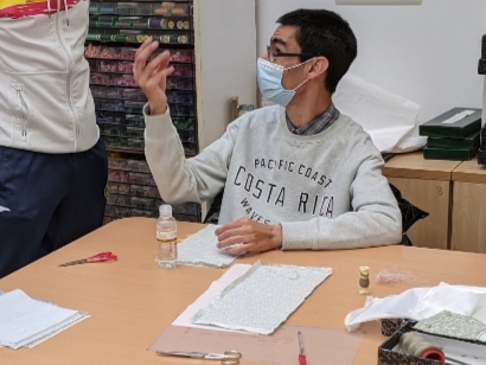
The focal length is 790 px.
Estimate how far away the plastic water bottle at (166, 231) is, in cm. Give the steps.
Edges: (166, 204), (167, 268)
Actual size ~ 14.8 cm
Size in pixels = sqrt((167 - 166)**2 + (268 - 204)**2) = 64 px
Distance from the camera = focal length * actual size / size in pixels = 790 * 14.8 / 64 = 182.7 cm
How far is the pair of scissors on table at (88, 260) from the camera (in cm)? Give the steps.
Edges: (60, 264), (117, 258)
Actual size ~ 13.7 cm
Size in pixels = sqrt((117 - 60)**2 + (264 - 258)**2) = 57 px
Distance from the camera = focal length * actual size / size in pixels = 790 * 13.7 / 57 = 189.9 cm
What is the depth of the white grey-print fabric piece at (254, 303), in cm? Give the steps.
Edges: (193, 321), (331, 269)
Actual size ~ 30.6 cm
Size in pixels = sqrt((331 - 193)**2 + (321 - 269)**2) = 147 px
Distance from the camera = focal length * actual size / size in pixels = 790 * 30.6 / 147 = 164.4 cm
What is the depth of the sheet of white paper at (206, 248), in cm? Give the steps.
Edges: (177, 257), (235, 257)
Actual size ~ 13.9 cm
Size in pixels = 235 - 177 = 58 px
Distance from the camera = focal length * actual size / size in pixels = 790 * 13.9 / 58 = 189.3 cm
